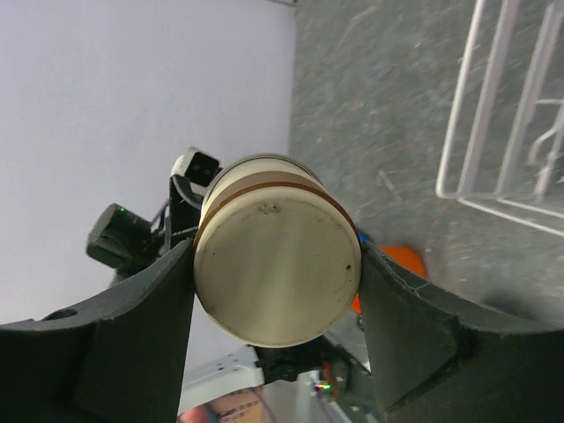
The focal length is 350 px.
The point at column 408, row 98 is how far from the camera in centimeters?
48.1cm, roughly.
I'd like to know the distance between the point at column 188, row 394 and the point at column 408, row 98. In centimeters, please.
Estimated: 58.4cm.
What is the depth value of the point at column 340, row 232 in centimeters?
It's 12.6cm away.
How much distance lies between the point at column 145, row 297 and the point at column 319, row 55, point to point in centimeters?
Looks like 70.7cm.
Between the point at column 145, row 297 and the point at column 315, row 33, which is further from where the shot was taken?
The point at column 315, row 33 is the farther one.
The point at column 132, row 298 nearer to the lens than the point at column 319, row 55? (Y/N)
Y
If I'm looking through this camera, how far away is the point at column 188, row 394 in centimeters?
It's 57.7cm away.
